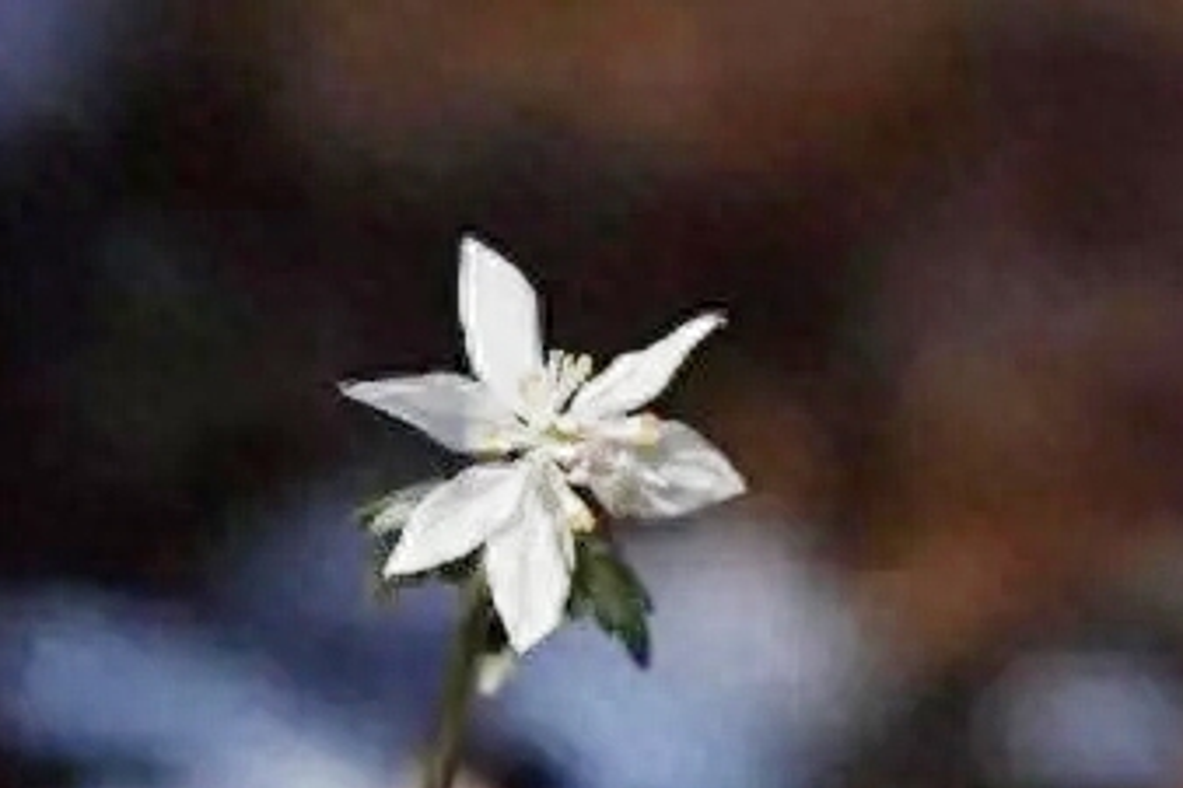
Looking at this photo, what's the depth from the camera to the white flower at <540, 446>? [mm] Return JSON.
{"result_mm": 292}
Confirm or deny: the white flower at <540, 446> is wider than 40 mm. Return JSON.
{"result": false}
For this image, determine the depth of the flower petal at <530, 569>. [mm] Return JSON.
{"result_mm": 290}
